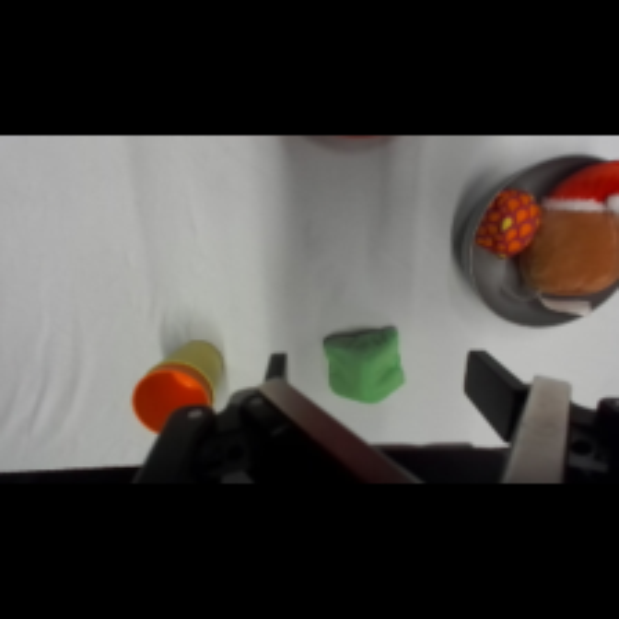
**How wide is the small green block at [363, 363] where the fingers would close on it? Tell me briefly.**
Probably around 91 millimetres.

